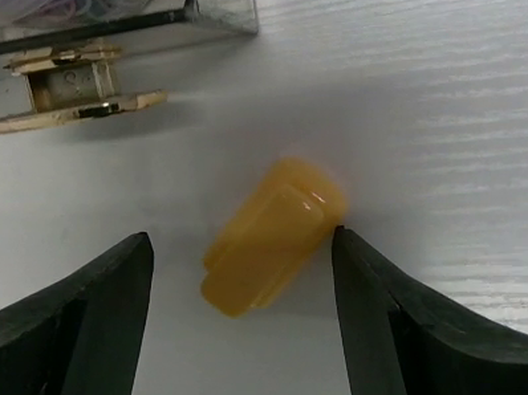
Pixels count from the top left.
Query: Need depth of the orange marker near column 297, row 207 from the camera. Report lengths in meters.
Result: 0.142 m
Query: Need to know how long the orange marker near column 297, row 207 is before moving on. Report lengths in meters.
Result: 0.049 m
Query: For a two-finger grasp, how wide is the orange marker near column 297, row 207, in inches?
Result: 0.9 in
